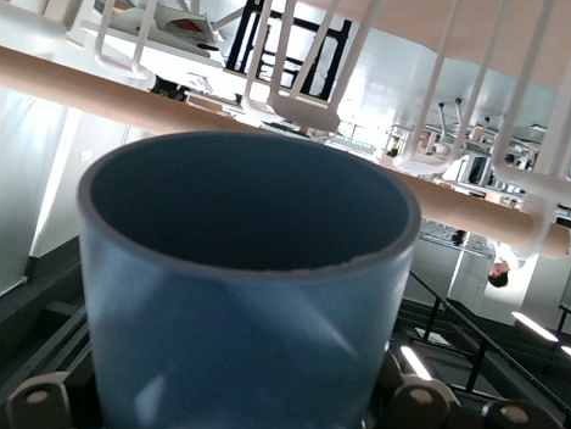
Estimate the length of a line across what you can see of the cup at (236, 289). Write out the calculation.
True size ≈ 5.9 cm
Edges: (85, 289), (402, 289)
Apparent size = 402 - 85 = 317 px
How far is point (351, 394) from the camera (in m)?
0.090
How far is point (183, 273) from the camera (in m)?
0.071
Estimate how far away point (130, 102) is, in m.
0.161
